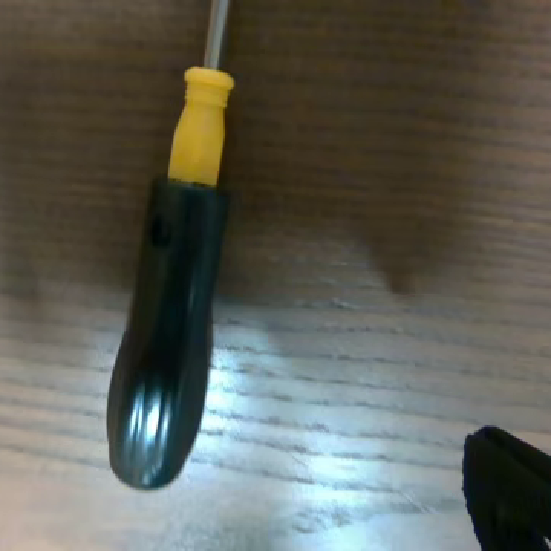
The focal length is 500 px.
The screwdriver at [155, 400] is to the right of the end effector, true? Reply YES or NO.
NO.
